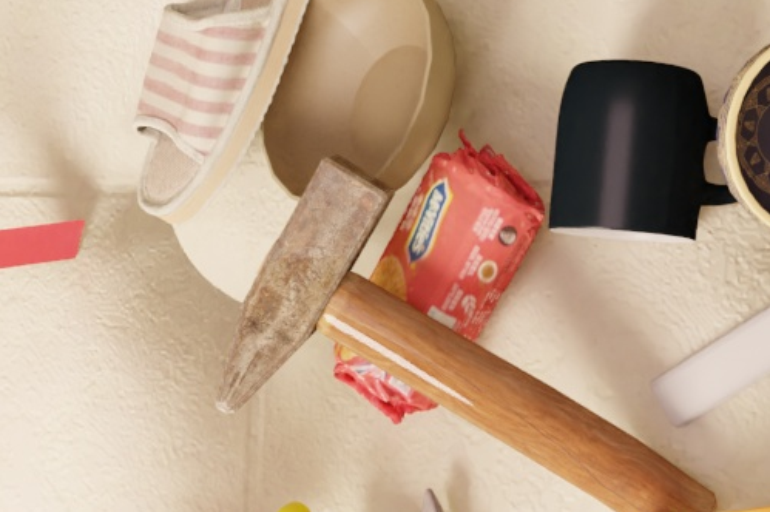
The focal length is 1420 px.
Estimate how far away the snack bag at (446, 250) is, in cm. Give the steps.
Opposite edges: (502, 155), (413, 307)
Physical size ~ 10.8 cm
Size in the image = sqrt((502 - 413)**2 + (307 - 155)**2) = 176 px
Distance = focal length * physical size / size in the image = 1420 * 10.8 / 176 = 87.1 cm
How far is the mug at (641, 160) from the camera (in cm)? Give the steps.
Opposite edges: (548, 198), (734, 198)
Physical size ~ 10.7 cm
Size in the image = 734 - 548 = 186 px
Distance = focal length * physical size / size in the image = 1420 * 10.7 / 186 = 81.7 cm
